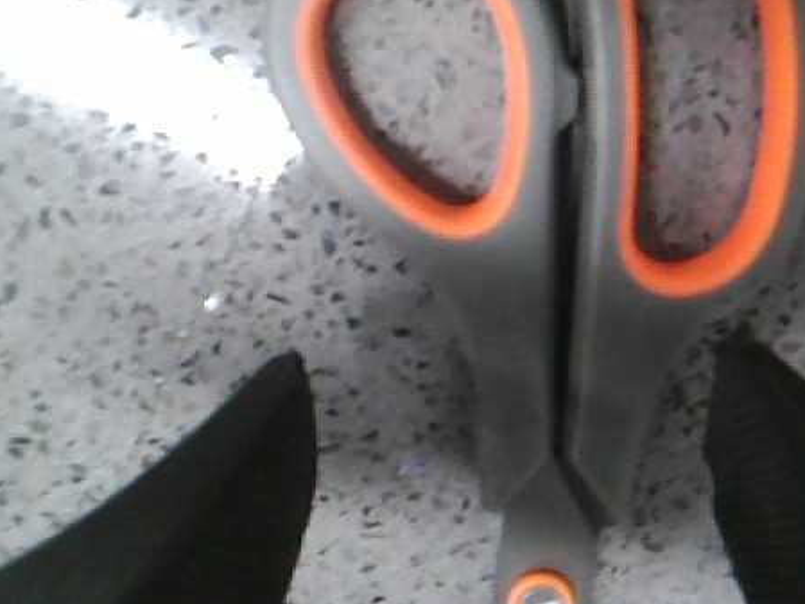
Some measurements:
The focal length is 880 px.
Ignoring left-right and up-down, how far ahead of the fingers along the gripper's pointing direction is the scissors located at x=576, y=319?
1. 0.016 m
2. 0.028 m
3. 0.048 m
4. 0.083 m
1.
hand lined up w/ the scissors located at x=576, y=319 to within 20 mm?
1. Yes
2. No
1.
